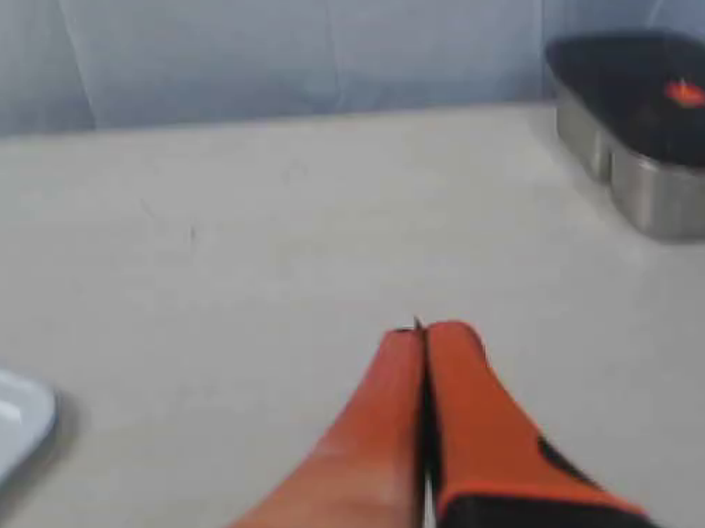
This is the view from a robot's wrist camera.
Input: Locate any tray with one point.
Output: (0, 434)
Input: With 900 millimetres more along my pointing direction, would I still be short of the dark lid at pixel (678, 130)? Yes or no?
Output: no
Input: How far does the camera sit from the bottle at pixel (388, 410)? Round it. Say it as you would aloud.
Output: not in the image
